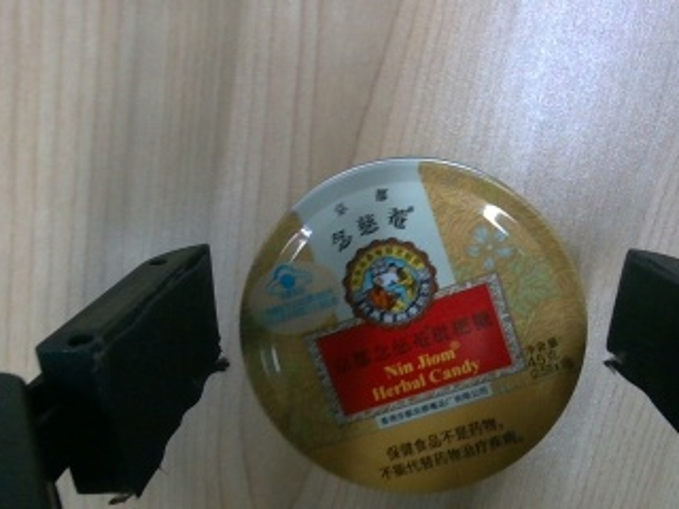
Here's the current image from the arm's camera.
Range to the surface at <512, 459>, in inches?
3.6 in
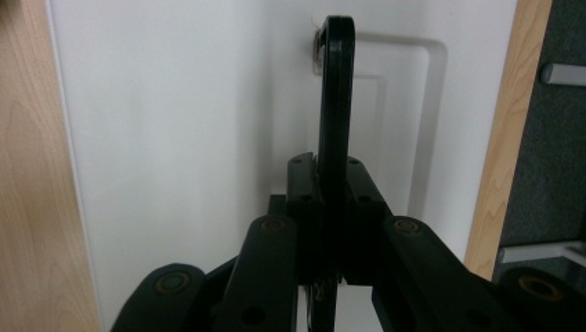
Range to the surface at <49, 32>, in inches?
7.9 in
